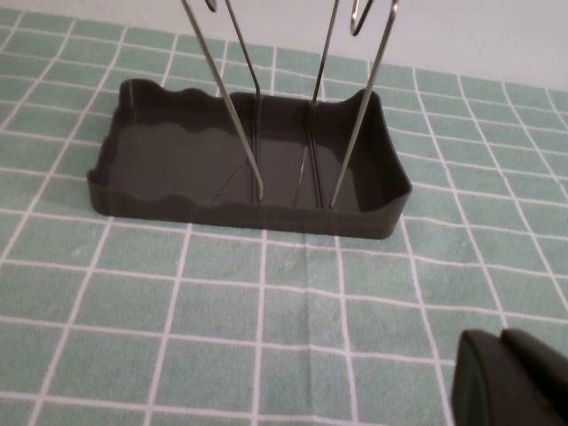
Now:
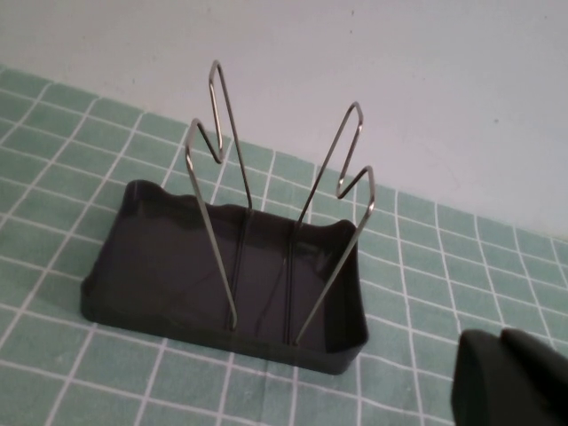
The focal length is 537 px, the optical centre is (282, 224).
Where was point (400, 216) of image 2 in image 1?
[422, 92]
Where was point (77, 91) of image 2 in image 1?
[55, 16]
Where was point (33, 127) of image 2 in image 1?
[15, 53]
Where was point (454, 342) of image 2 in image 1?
[506, 196]
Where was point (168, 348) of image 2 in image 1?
[194, 232]
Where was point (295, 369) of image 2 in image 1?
[336, 238]
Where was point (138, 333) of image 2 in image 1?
[158, 221]
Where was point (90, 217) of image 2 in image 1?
[87, 124]
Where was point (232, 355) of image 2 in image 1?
[264, 232]
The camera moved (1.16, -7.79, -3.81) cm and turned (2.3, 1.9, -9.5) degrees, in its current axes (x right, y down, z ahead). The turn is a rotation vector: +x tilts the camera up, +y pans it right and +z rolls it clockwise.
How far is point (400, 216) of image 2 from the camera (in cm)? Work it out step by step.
In image 1: (422, 92)
Lens distortion: small
Without the rotation = (422, 92) rotated by (-2.3, -1.9, 9.5) degrees = (420, 139)
Parallax in y = 139 - 216 = -77 px
Pixels from centre = 139 - 224 = -85 px
Depth = (focal length * move down - pixels from centre * move ahead) / parallax = (537 * (-7.79) - (-85) * (-3.81)) / (-77) = (-4183.23 - 323.85) / (-77) = -4507.08 / (-77) = 58.5 cm
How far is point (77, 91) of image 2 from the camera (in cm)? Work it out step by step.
In image 1: (55, 16)
Lens distortion: small
Without the rotation = (55, 16) rotated by (-2.3, -1.9, 9.5) degrees = (73, 2)
Parallax in y = 2 - 91 = -89 px
Pixels from centre = 2 - 224 = -222 px
Depth = (focal length * move down - pixels from centre * move ahead) / parallax = (537 * (-7.79) - (-222) * (-3.81)) / (-89) = (-4183.23 - 845.82) / (-89) = -5029.05 / (-89) = 56.5 cm
